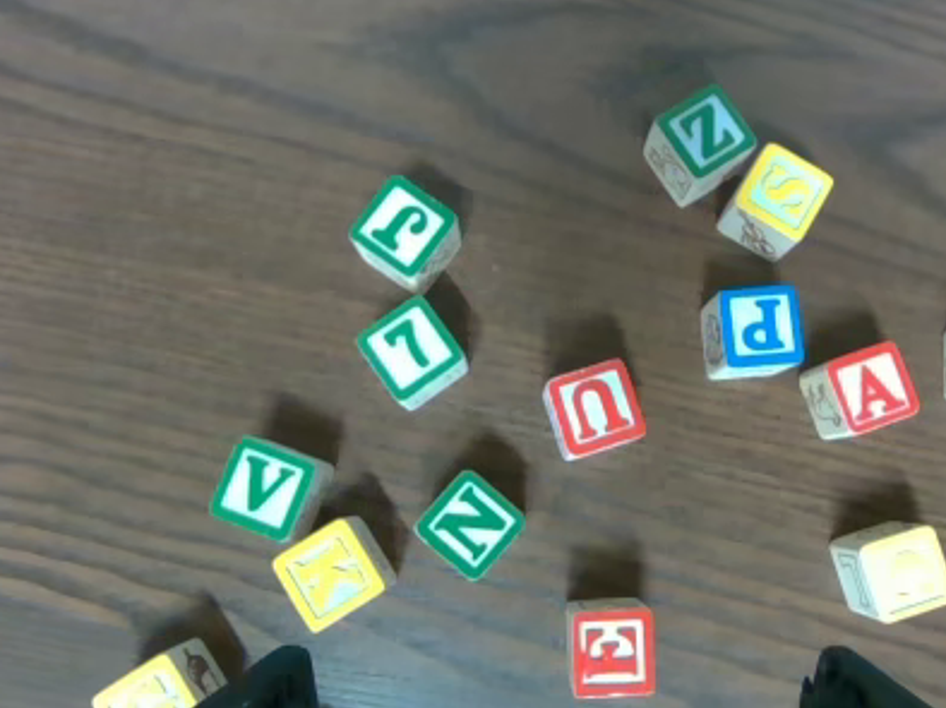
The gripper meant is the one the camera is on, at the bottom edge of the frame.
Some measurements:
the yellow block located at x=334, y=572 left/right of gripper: left
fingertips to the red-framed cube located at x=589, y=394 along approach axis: 0.189 m
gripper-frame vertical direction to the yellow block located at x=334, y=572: down
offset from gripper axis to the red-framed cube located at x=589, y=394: 0.013 m to the right, 0.047 m down
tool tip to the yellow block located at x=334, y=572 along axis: 0.151 m
